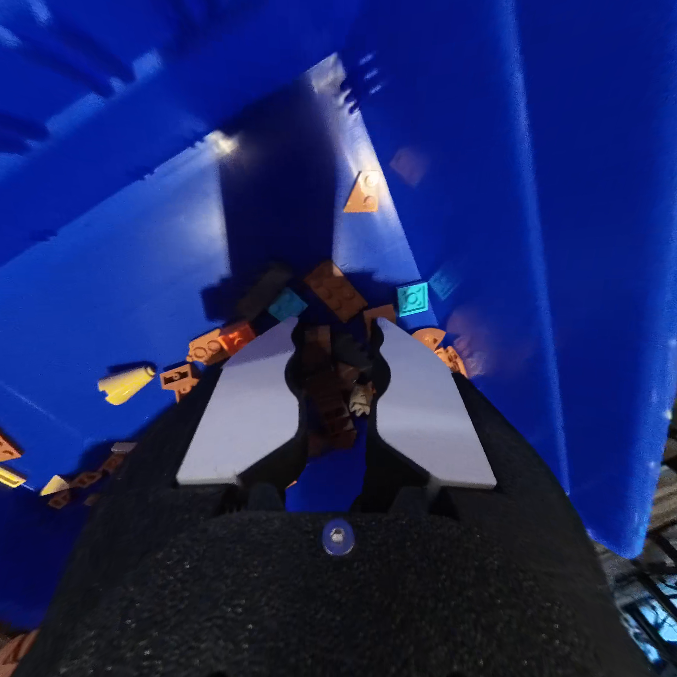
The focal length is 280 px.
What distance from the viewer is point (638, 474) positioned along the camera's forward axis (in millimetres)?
82

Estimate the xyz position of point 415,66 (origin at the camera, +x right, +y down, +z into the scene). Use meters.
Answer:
(0.020, -0.069, 0.072)

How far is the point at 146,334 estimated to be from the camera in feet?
0.454

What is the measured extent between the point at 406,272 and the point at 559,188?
0.090 metres

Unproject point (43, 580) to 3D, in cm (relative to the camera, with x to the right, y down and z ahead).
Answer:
(-16.3, 13.4, 15.7)

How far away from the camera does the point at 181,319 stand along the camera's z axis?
0.138 m

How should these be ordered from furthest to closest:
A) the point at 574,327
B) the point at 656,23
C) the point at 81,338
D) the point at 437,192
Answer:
the point at 81,338, the point at 437,192, the point at 574,327, the point at 656,23

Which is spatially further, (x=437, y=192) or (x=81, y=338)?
(x=81, y=338)

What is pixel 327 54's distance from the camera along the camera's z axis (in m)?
0.099

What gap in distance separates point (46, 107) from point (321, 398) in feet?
0.480

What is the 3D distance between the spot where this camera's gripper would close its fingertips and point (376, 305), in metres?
0.024

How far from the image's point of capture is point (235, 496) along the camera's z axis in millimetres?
64

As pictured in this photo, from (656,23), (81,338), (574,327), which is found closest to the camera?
(656,23)

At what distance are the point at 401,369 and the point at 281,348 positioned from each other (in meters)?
0.043

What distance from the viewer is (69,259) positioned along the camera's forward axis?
11.8 centimetres

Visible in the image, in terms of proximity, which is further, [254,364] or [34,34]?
[254,364]

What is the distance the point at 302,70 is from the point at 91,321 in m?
0.138

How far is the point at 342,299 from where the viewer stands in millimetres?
143

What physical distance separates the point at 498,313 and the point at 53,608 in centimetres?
12.8

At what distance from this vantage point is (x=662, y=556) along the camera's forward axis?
266.1 cm

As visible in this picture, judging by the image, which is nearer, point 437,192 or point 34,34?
point 34,34

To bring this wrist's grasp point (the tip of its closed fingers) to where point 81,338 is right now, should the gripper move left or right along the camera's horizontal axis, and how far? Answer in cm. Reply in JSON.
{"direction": "left", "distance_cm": 12.1}

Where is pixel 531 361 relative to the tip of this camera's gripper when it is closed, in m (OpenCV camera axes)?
(0.068, 0.016, -0.045)

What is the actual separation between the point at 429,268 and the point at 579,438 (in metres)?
0.086

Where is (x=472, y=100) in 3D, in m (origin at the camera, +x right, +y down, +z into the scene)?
(0.030, -0.053, 0.063)

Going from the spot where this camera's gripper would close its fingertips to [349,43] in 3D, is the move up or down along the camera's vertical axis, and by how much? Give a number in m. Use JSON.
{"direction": "up", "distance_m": 0.088}

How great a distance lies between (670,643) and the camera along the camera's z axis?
267.8cm
